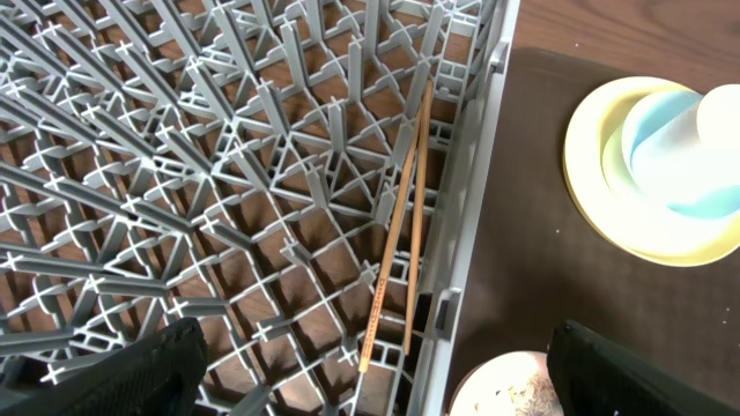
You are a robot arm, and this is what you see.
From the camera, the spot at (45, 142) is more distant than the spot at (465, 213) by 9.2 cm.
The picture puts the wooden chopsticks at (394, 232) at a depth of 31.4 cm.
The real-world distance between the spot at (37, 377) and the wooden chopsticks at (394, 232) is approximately 30.6 cm.
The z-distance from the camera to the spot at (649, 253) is 33.1 cm.
